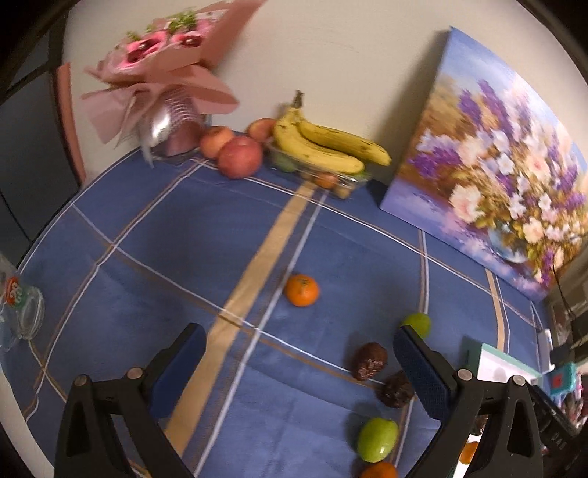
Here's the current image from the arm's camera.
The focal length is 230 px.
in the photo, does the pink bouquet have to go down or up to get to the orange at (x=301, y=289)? down
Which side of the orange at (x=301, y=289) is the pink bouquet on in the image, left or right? left
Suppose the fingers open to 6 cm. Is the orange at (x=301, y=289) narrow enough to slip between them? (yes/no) Yes
